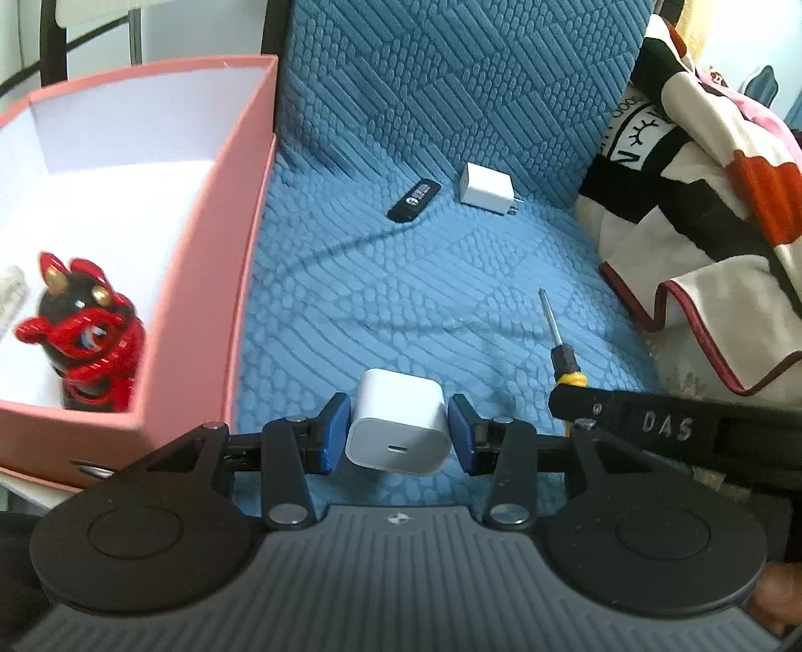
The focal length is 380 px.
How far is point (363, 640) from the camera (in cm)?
3.5
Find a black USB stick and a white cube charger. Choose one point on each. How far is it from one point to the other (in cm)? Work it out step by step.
Black USB stick: at (416, 200), depth ≈ 36.7 cm
White cube charger: at (399, 426), depth ≈ 13.4 cm
Difference across the image ≈ 15.7 cm
Depth difference = 36.7 - 13.4 = 23.3 cm
Distance = √(difference across the image² + depth difference²) = √(15.7² + 23.3²) = 28.1 cm
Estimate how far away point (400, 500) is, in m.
0.19
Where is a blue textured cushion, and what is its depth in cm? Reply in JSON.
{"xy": [394, 91], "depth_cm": 34.1}
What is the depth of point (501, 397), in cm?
25.3
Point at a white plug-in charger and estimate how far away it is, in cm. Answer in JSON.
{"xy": [485, 188], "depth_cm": 38.8}
